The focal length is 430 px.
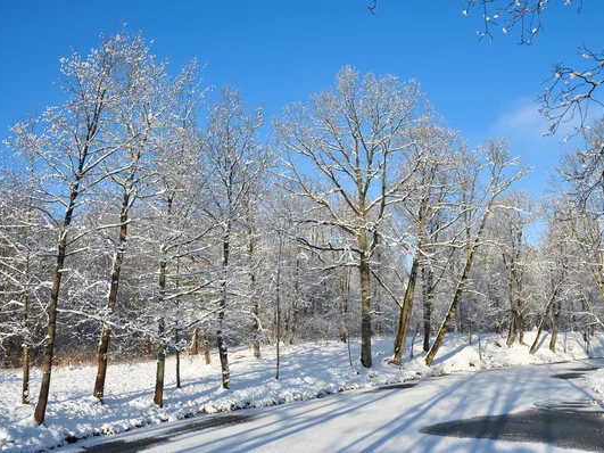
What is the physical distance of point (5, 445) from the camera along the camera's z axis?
9.48 metres

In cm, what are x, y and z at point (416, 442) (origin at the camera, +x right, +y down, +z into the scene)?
(213, 400, 796)

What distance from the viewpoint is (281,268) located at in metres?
22.8

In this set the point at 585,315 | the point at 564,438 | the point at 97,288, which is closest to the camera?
the point at 564,438

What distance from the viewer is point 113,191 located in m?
12.6

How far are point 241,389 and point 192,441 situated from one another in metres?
7.75

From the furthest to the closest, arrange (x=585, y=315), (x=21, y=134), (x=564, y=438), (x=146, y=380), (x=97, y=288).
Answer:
(x=585, y=315), (x=146, y=380), (x=97, y=288), (x=21, y=134), (x=564, y=438)

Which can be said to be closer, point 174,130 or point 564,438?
point 564,438

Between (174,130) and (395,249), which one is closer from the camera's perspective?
(174,130)

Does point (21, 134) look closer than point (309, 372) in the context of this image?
Yes

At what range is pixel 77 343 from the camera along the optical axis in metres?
36.8

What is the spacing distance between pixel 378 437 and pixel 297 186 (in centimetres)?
1485

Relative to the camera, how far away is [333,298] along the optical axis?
4279 cm

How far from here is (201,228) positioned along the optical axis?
1662 centimetres

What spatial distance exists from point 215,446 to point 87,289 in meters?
5.81

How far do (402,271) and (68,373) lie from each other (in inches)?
1131

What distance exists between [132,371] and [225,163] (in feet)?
47.4

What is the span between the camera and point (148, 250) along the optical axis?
13.6 metres

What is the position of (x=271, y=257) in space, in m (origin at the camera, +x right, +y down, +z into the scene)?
(-2.02, 2.08, 28.80)

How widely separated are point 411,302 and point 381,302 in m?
20.9

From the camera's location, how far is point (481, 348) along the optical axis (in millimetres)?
30124

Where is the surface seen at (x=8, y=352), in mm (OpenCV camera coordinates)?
(-18546, 7957, 28056)

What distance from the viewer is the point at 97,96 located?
1201 centimetres
